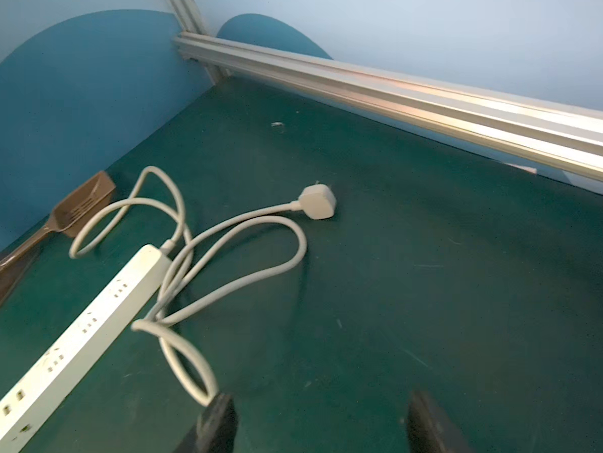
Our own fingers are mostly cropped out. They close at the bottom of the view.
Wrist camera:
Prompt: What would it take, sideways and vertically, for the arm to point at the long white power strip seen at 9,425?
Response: 28.8 cm to the left, 21.1 cm down

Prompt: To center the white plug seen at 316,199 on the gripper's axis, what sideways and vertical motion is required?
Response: 0.1 cm to the left, 5.2 cm down

